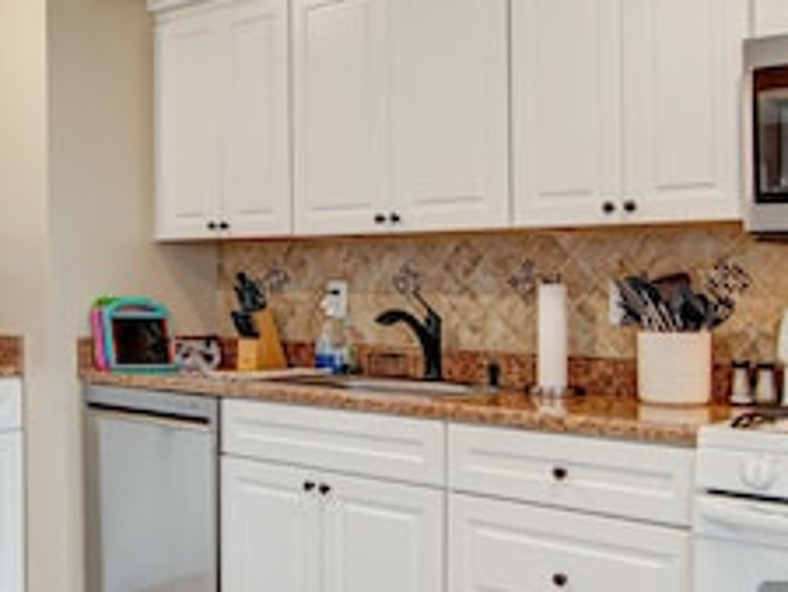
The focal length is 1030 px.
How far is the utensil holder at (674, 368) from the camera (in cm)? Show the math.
Edges: (674, 331), (674, 408)
Physical span ~ 19.9 cm
Apparent span = 408 - 331 = 77 px
Depth = focal length * physical span / apparent span = 1030 * 19.9 / 77 = 266.2 cm
